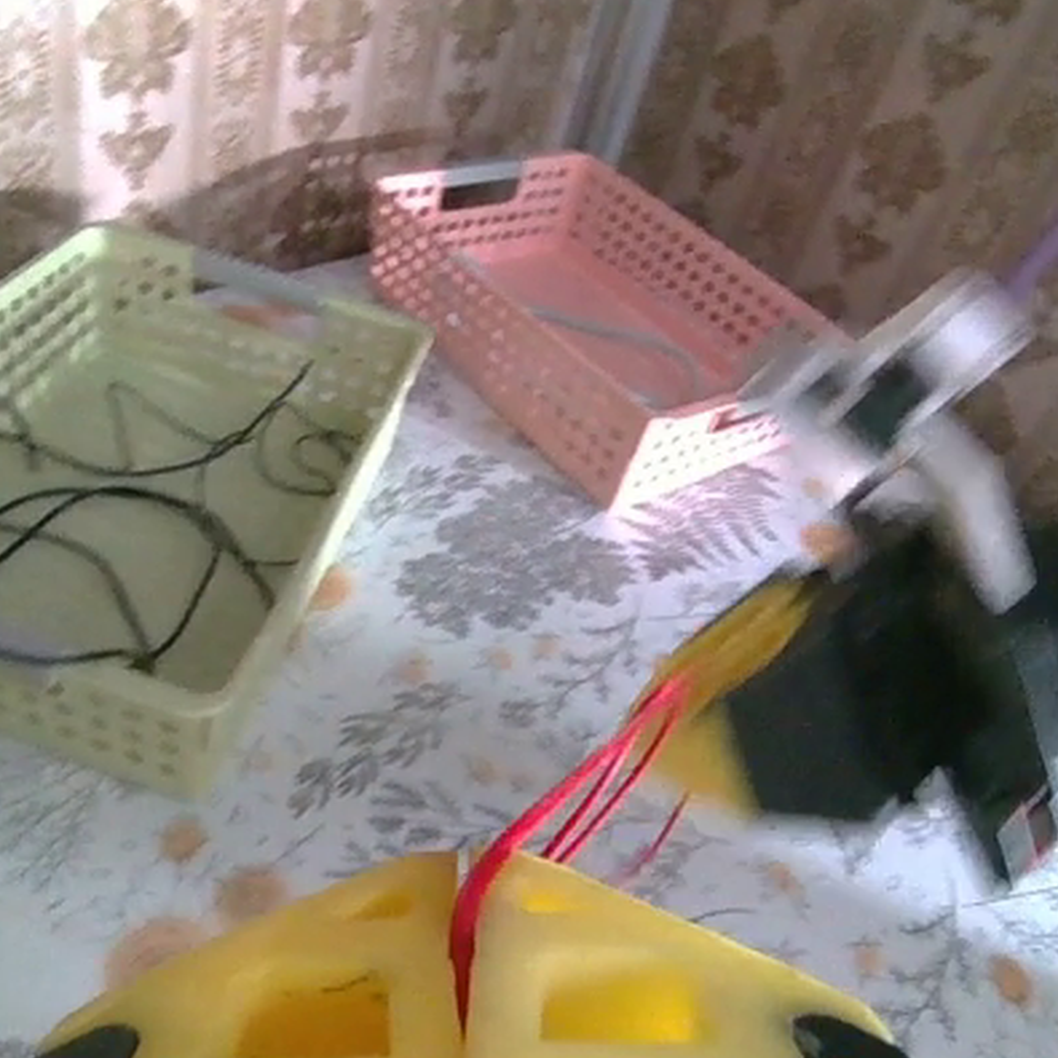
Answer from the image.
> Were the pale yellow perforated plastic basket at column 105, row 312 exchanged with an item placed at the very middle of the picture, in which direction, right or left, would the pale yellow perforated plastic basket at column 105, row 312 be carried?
Right.
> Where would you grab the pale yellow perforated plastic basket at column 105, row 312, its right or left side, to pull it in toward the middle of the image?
Right.
